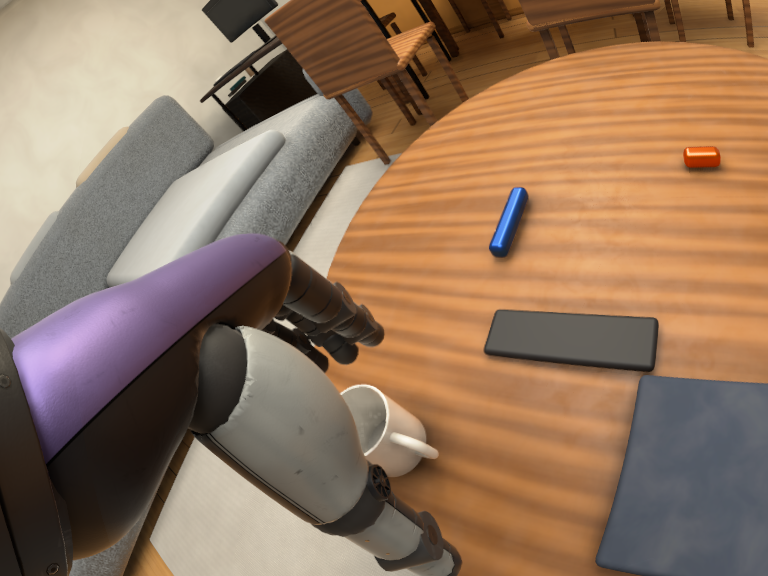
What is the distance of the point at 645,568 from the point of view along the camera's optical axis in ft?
0.74

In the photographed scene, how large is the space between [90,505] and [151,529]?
1811 mm

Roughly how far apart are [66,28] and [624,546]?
4020mm

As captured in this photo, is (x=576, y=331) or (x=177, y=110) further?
(x=177, y=110)

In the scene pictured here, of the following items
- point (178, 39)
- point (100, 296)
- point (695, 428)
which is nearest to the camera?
point (100, 296)

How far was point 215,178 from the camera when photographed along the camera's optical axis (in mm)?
1778

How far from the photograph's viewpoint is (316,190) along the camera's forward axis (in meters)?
1.90

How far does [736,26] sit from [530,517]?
225.5 centimetres

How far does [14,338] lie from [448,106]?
2104mm

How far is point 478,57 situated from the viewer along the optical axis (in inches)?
82.84

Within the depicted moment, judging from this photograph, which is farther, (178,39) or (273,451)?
(178,39)

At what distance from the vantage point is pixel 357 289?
0.70m

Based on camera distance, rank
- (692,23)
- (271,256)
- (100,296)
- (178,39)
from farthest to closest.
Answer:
(178,39) → (692,23) → (271,256) → (100,296)

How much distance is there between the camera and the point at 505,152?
69.5cm

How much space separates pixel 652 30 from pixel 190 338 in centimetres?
131.5

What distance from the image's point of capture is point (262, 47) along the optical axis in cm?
238.3

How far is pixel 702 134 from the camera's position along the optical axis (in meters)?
0.46

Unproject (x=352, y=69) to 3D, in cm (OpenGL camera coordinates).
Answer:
(-12.0, 83.4, -136.4)

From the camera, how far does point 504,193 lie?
63.3 centimetres

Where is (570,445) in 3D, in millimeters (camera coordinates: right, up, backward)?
(194, -164, -361)

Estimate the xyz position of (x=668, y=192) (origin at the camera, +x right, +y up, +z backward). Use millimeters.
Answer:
(400, 134, -451)

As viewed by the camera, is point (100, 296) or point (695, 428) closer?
point (100, 296)

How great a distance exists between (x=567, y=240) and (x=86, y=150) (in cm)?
330.9
